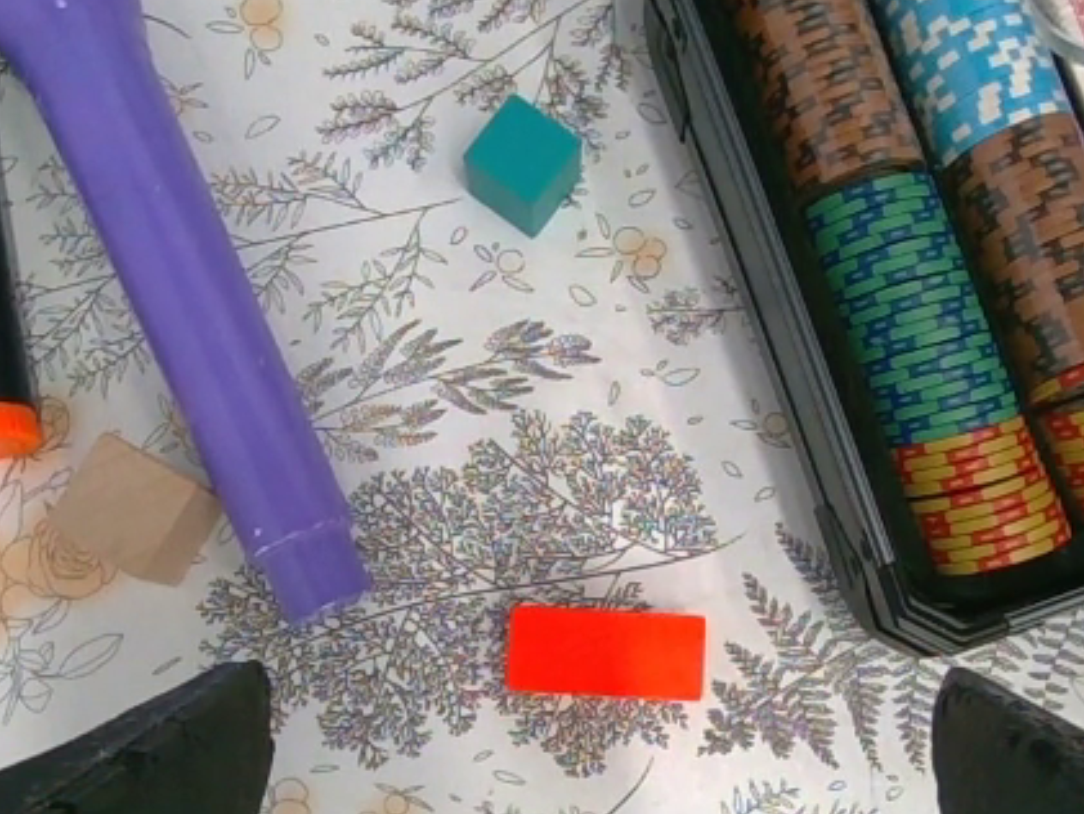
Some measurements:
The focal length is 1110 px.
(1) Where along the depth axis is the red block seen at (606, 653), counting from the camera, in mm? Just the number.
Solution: 307
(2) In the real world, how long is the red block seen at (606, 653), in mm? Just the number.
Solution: 54
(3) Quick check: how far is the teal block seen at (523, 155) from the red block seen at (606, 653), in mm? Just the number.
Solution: 143
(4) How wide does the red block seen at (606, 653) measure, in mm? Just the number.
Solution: 23
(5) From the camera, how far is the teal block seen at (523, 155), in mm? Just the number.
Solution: 314
